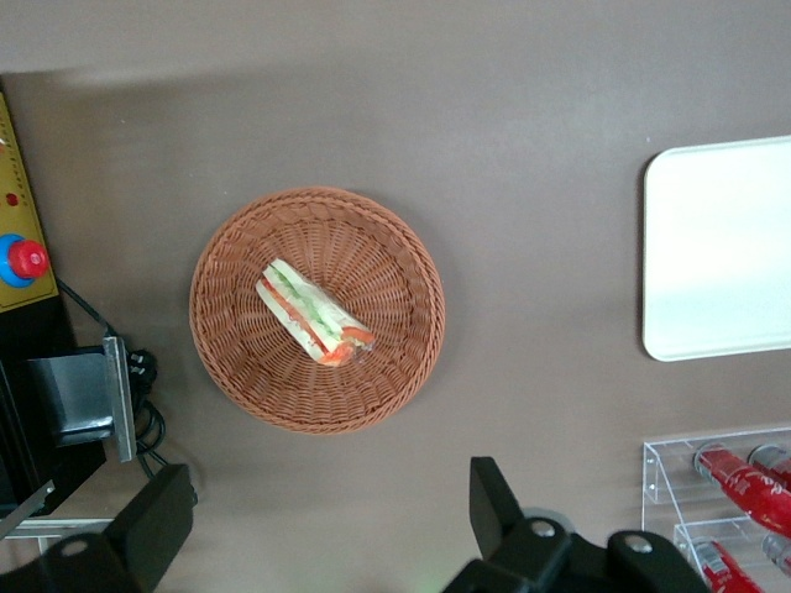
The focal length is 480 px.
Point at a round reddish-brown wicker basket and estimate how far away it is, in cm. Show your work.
Location: (336, 235)
Opposite edges: (190, 310), (444, 310)
Size in pixels = 444 - 190 = 254 px
Physical size ≈ 29.2 cm
Depth = focal length · physical size / size in pixels = 480 · 29.2 / 254 = 55.2 cm
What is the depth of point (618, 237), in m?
0.594
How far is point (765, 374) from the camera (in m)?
0.634
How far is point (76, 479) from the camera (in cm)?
57.7
